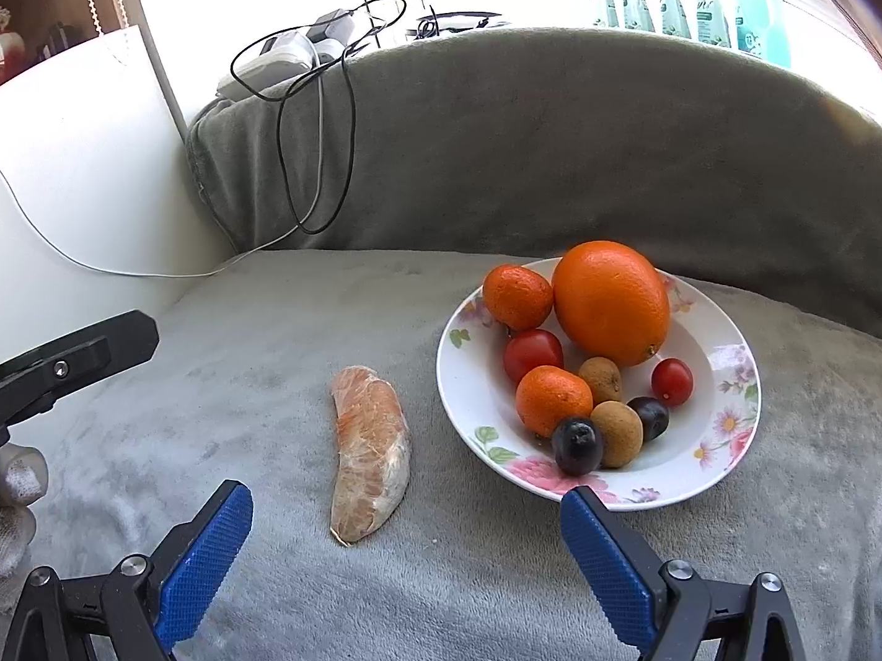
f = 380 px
For someone looking through this camera's viewfinder, is the plate at pixel (x=709, y=433) on their right or left? Answer: Right.
If the plate at pixel (x=709, y=433) were pushed directly toward the centre of the photo, which way would it move in the image, right or left? Answer: Left.
Of the peeled citrus segment at pixel (x=371, y=428) and the red tomato at pixel (x=533, y=347), how many sit further left in the photo than the red tomato at pixel (x=533, y=347): one or none? Answer: One.
True or false: from the camera, it is false that the red tomato at pixel (x=533, y=347) is left of the peeled citrus segment at pixel (x=371, y=428)? Answer: True.
